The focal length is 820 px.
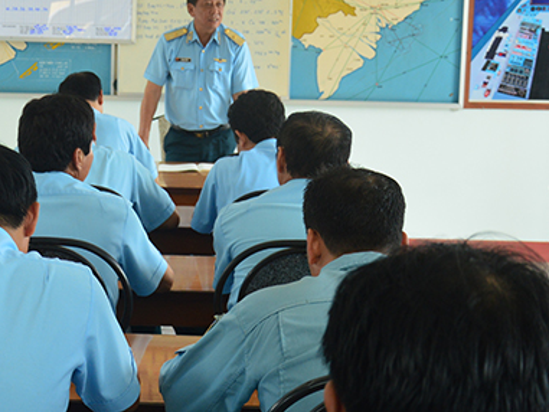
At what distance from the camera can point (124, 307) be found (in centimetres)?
208

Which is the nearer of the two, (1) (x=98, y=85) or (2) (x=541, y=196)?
(1) (x=98, y=85)

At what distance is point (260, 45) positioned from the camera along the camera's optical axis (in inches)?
209

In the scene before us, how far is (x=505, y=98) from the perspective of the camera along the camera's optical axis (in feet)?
17.6

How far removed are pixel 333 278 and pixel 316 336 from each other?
0.35 feet

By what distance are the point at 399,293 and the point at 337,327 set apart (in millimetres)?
74

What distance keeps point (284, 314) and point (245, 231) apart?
991 mm

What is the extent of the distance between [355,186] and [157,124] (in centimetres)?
411

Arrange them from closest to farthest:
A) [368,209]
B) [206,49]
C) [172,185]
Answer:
[368,209] < [172,185] < [206,49]

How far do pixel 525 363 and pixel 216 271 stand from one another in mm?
1804

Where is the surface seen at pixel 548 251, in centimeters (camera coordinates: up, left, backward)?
(-31, -185, -550)

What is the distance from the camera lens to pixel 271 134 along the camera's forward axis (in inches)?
131

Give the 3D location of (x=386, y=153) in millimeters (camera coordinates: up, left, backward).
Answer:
(355, -758, -5476)

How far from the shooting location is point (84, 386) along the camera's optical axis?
144cm

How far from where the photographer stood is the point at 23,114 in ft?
7.67

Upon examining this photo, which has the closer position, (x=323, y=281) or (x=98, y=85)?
(x=323, y=281)

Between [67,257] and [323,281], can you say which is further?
[67,257]

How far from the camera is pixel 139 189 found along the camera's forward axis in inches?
122

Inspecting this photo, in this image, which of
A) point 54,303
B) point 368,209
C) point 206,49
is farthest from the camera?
point 206,49

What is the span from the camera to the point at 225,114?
4.89m

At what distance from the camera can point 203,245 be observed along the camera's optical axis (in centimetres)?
330

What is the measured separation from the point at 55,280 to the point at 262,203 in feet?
3.43

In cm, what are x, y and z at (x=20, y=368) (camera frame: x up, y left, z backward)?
(-26, 40, -131)
